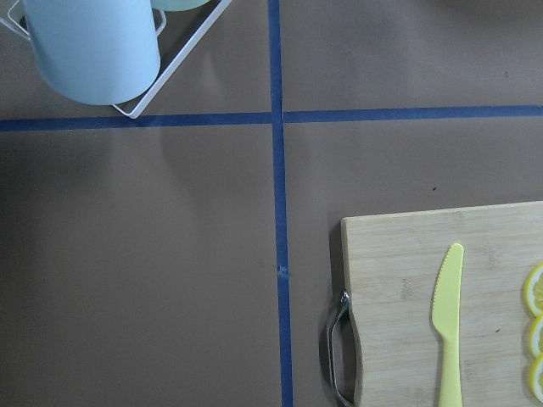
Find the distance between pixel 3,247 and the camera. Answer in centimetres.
Estimated at 33.1 cm.
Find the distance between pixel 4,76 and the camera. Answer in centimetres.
Estimated at 33.4 cm.
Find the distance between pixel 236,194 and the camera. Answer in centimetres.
Estimated at 34.2 cm.
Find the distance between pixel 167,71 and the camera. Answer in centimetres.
Estimated at 33.2 cm.
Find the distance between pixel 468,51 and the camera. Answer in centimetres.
Estimated at 35.0 cm.
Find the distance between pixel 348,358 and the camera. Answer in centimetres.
Estimated at 34.3 cm.
